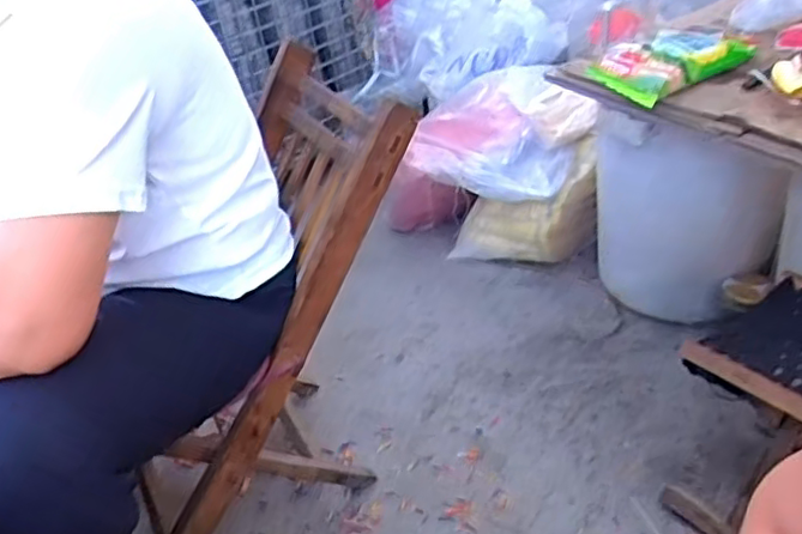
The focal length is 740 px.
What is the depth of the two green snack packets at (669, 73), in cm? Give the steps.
Endpoints: (585, 76), (755, 46)
Physical size ≈ 27.7 cm
Apparent size = √((755 − 585)² + (76 − 46)²) = 173 px
Depth = focal length × physical size / apparent size = 740 × 27.7 / 173 = 118.5 cm
